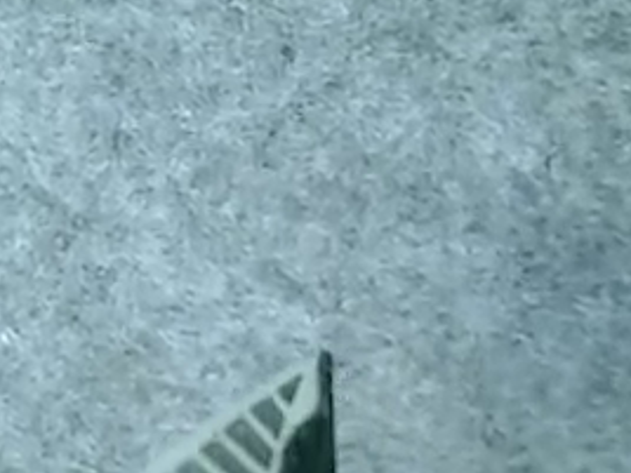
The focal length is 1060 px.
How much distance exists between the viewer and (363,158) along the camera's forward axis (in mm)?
167

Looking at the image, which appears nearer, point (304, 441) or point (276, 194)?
point (304, 441)

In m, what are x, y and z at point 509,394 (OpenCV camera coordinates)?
(0.031, 0.025, 0.168)

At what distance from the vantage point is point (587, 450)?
6.57 inches

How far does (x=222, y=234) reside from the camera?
173 mm

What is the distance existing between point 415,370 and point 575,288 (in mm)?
29

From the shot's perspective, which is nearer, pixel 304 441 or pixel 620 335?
pixel 304 441

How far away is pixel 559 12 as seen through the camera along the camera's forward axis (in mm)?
160

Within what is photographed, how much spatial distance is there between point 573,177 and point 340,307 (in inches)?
1.67

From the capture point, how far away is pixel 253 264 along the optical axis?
172 mm

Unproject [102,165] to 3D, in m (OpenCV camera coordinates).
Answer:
(-0.034, -0.011, 0.175)

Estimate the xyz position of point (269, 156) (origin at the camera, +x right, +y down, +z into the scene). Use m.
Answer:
(-0.007, -0.013, 0.170)

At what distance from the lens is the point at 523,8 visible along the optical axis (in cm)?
16.0

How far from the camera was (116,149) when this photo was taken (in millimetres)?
174

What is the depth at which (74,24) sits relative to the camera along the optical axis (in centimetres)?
17.3

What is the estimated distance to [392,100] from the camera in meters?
0.165

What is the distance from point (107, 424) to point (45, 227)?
3.4 cm

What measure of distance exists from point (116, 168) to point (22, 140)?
0.016 meters

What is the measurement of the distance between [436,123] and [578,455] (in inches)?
2.26

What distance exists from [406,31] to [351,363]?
0.176ft
